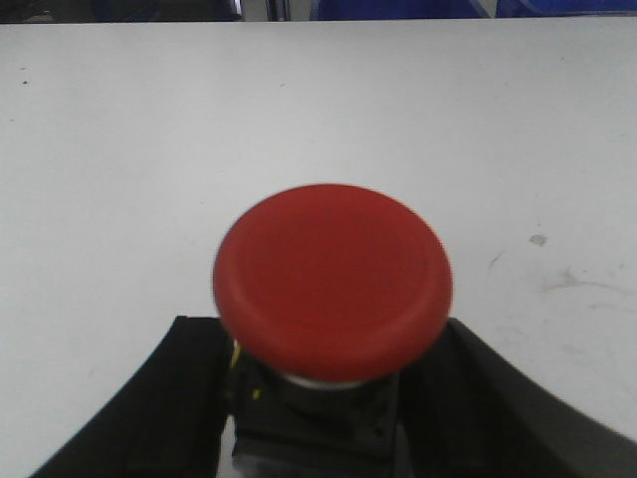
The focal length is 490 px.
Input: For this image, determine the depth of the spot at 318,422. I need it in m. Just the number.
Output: 0.088
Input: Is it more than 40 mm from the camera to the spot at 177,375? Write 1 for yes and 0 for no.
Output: 1
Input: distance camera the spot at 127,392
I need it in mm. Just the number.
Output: 85
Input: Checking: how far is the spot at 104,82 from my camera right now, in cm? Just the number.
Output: 24.5
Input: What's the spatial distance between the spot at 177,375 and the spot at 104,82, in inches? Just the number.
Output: 7.9
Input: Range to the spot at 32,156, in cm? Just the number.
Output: 20.6
